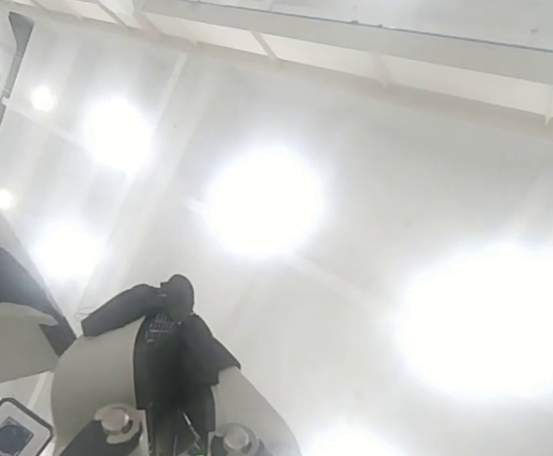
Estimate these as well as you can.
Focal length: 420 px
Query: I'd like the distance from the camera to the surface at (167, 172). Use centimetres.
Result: 495.4 cm, roughly.
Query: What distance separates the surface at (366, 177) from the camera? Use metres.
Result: Depth: 4.560 m.
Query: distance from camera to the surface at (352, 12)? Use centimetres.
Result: Its depth is about 475.7 cm.
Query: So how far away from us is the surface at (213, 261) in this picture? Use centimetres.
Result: 456.4 cm.
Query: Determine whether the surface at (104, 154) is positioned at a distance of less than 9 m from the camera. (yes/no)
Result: yes
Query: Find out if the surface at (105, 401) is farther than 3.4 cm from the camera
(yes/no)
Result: yes
